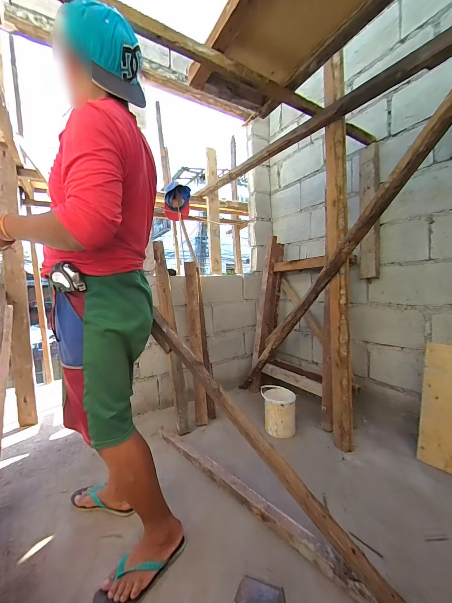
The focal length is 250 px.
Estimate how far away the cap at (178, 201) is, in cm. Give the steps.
Opposite edges: (175, 181), (173, 221)
Actual size ≈ 28.4 cm
Size in the image = √((175 − 173)² + (221 − 181)²) = 40 px
Distance from the camera = focal length × actual size / size in the image = 250 × 28.4 / 40 = 177.5 cm
